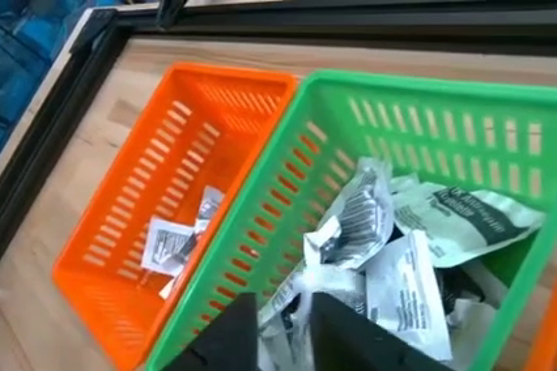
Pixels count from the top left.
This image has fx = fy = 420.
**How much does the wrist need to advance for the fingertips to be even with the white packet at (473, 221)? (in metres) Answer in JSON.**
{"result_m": 0.055}

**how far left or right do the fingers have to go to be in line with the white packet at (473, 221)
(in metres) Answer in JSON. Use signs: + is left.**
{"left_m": -0.074}

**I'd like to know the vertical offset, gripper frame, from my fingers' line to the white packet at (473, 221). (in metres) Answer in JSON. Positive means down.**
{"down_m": -0.005}

